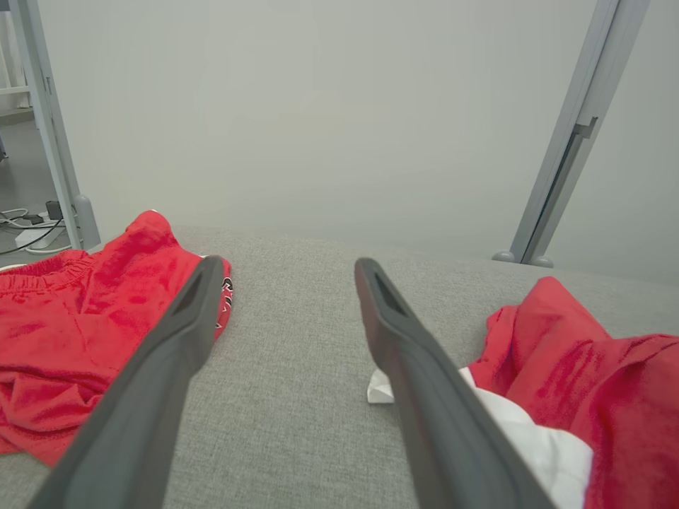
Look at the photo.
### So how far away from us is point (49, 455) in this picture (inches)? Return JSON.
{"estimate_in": 6.4}

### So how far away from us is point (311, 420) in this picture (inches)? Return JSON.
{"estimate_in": 8.3}

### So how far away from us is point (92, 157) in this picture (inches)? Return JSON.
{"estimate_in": 28.5}

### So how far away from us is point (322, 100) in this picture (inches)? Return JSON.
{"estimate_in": 24.3}

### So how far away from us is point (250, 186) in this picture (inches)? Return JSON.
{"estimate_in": 28.1}

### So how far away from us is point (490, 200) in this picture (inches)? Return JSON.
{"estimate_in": 26.5}

